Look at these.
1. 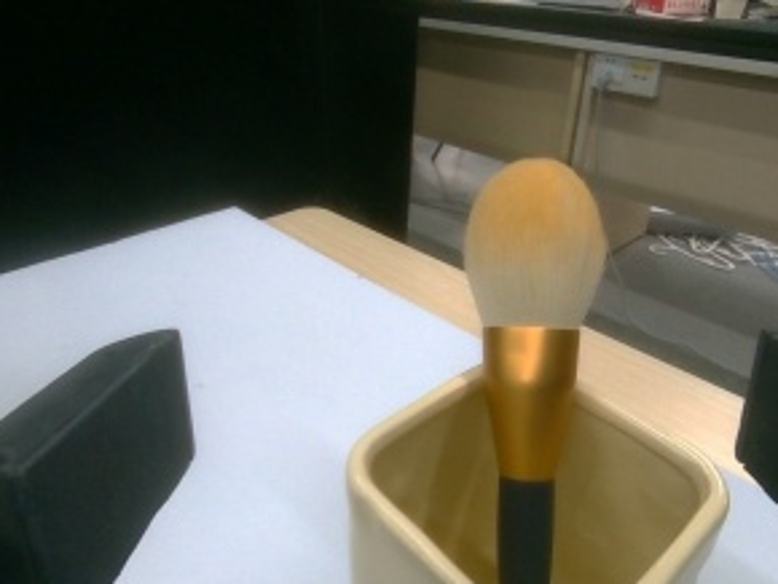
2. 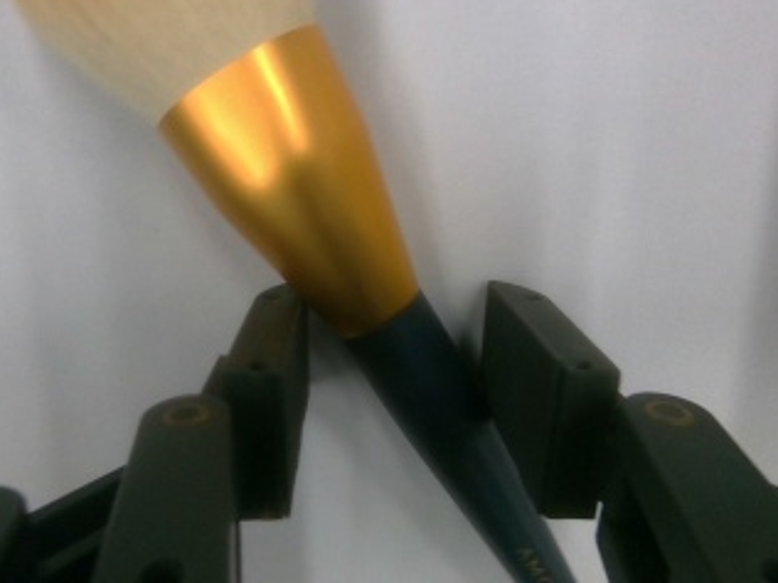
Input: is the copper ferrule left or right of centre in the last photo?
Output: Left.
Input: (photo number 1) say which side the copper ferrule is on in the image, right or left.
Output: Right.
